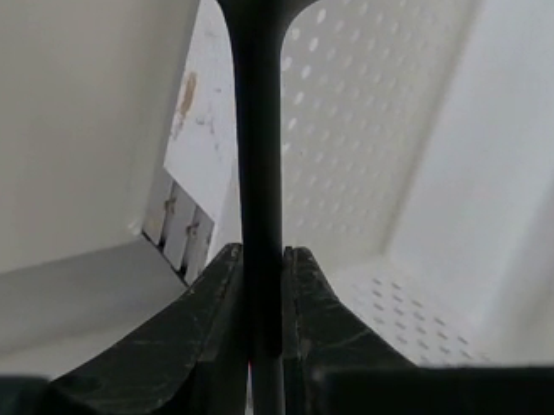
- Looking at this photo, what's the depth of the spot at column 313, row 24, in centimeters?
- Somewhere near 19.3 cm.
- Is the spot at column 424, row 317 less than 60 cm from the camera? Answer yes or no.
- Yes
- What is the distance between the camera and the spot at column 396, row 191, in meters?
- That's 0.270 m.
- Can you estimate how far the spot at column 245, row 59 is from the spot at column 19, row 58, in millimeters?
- Close to 303 mm.
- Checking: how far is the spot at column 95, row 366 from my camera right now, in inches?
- Estimated at 3.2 in.
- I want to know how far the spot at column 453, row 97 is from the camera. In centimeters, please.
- Close to 25.2 cm.
